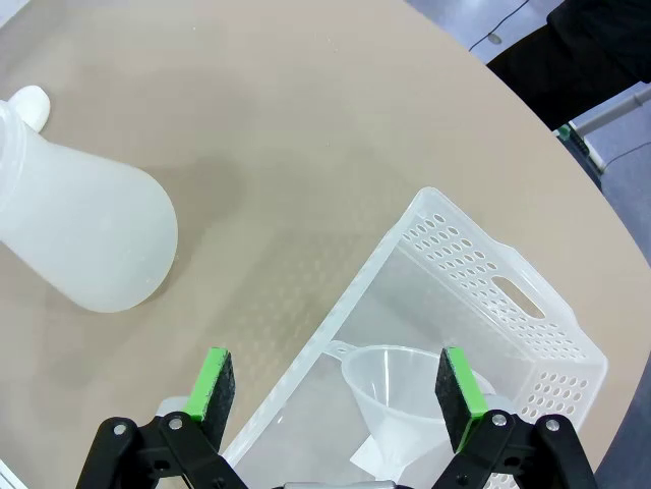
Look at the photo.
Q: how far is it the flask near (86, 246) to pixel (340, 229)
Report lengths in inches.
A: Estimated: 6.9 inches.
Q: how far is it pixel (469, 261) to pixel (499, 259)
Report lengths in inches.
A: Estimated: 1.1 inches.
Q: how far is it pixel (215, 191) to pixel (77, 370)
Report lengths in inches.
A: Estimated: 6.9 inches.
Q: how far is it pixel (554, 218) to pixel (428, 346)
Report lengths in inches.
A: Estimated: 7.4 inches.
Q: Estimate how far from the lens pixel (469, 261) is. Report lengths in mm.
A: It's roughly 238 millimetres from the lens.
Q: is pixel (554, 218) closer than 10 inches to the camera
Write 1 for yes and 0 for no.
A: 0
